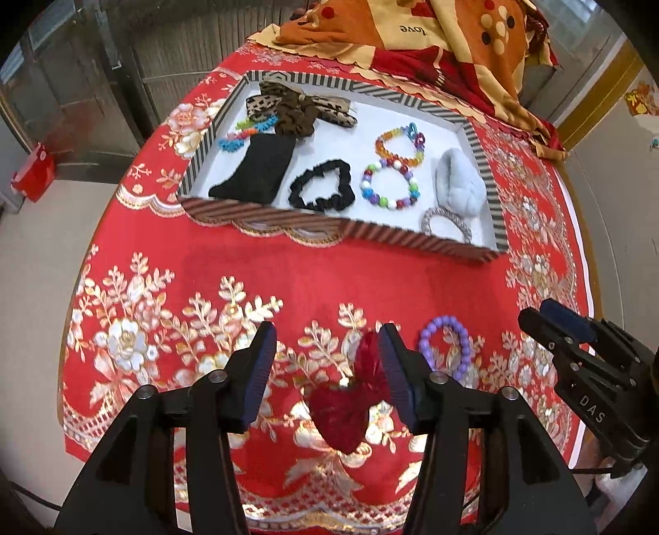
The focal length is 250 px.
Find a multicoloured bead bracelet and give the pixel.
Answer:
(389, 185)

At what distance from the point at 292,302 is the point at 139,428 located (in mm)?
163

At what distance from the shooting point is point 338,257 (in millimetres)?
226

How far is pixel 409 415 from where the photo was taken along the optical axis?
0.069 metres

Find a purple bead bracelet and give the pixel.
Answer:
[446,346]

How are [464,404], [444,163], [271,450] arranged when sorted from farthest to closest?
[444,163] > [271,450] > [464,404]

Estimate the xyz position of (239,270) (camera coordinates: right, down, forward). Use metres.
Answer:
(-0.075, 0.001, 0.210)

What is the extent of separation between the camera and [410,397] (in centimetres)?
7.3

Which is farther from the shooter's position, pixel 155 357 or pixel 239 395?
pixel 155 357

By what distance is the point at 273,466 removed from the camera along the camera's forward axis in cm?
16.0

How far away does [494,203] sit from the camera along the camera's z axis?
0.244 metres

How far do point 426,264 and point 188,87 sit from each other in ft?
3.444

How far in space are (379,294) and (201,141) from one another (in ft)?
0.740

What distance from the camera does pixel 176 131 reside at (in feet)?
0.799

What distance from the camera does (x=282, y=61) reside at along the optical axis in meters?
0.336

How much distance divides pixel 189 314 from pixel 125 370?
90 millimetres

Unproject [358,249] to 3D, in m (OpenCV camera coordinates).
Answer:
(0.029, -0.018, 0.231)

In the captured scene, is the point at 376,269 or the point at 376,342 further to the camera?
the point at 376,269

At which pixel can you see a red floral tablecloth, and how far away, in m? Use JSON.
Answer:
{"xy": [197, 287], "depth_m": 0.199}

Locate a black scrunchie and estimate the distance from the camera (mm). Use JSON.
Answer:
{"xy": [321, 187], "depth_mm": 245}

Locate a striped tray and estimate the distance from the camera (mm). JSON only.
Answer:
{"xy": [412, 238], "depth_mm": 215}

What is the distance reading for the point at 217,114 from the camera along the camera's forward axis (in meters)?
0.221

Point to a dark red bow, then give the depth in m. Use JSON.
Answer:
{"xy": [346, 407], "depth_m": 0.171}
